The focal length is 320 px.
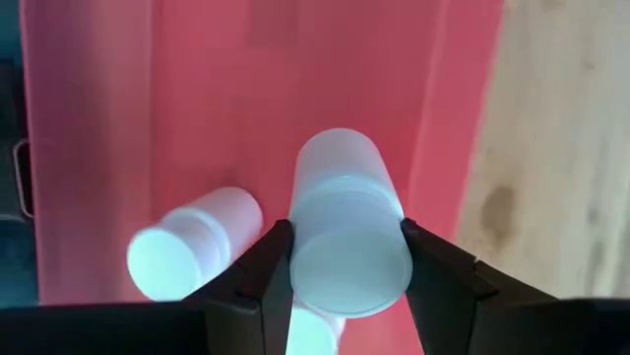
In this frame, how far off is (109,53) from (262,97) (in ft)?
0.288

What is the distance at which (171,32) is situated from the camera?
188mm

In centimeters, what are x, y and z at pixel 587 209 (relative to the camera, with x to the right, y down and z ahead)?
(14.6, 1.7, 17.1)

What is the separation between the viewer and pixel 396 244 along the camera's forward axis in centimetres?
8.6

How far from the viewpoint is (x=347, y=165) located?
10.7 centimetres

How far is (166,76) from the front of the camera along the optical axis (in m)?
0.193

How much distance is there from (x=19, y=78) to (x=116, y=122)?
4.8 centimetres

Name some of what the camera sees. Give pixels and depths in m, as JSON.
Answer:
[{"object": "white pill bottle", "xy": [346, 248], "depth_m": 0.086}]

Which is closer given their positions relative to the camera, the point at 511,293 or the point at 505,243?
the point at 511,293

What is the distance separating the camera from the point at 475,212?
18.1cm

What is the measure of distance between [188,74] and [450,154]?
16.0 centimetres

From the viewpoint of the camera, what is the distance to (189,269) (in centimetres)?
12.9

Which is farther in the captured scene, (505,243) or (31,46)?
(505,243)

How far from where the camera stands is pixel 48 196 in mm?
147

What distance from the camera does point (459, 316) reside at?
66 mm

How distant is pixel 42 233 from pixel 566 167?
26.2 cm

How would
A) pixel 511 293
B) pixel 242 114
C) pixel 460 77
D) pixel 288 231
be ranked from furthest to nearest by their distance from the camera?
pixel 242 114
pixel 460 77
pixel 288 231
pixel 511 293

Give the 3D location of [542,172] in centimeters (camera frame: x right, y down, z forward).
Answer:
(12.1, -0.4, 17.1)
